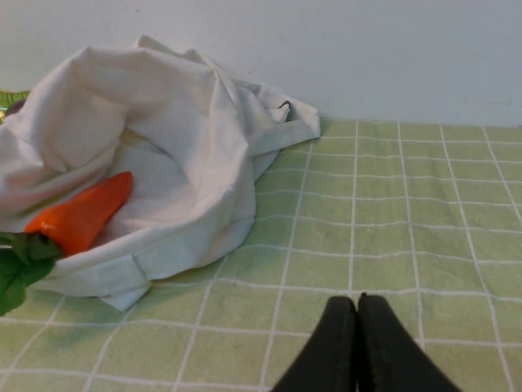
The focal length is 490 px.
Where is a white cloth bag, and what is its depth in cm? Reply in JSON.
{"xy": [162, 164], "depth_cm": 45.5}
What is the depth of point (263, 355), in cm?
29.0
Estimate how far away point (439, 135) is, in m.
0.55
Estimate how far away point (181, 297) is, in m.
0.32
